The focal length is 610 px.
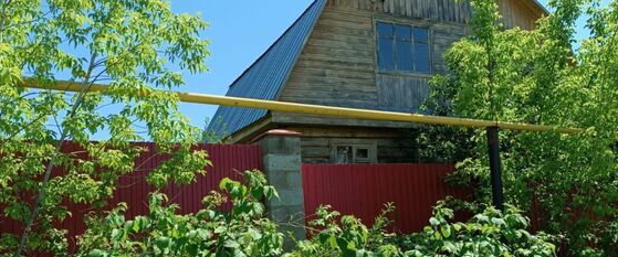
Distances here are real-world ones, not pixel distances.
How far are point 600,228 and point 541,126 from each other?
1475mm

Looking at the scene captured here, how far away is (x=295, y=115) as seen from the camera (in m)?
10.3

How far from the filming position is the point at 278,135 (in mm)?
6156

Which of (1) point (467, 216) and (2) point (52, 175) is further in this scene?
(1) point (467, 216)

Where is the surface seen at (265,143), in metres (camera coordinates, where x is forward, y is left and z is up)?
(6.13, 0.44, -0.16)

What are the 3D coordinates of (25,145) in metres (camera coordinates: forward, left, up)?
(4.01, 1.86, -0.11)

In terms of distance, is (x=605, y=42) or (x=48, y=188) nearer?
(x=48, y=188)

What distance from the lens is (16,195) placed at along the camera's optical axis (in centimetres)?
466

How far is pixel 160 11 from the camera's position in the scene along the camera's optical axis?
4.27m

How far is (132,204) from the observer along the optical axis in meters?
5.44

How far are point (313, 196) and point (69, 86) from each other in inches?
122

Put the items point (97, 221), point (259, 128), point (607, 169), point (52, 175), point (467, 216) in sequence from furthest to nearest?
point (259, 128)
point (467, 216)
point (607, 169)
point (52, 175)
point (97, 221)

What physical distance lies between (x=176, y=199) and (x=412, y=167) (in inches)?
122

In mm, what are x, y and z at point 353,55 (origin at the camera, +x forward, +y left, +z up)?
(11282, -826, 1362)

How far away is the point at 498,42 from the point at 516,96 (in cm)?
71

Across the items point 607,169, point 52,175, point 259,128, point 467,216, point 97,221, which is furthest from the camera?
point 259,128

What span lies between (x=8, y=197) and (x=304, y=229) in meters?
2.79

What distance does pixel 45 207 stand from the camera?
13.8 ft

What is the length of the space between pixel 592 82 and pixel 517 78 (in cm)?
87

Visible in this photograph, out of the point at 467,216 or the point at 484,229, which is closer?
the point at 484,229

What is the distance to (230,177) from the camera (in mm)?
5963

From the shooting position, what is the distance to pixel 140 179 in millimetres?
5490

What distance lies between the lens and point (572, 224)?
693 cm
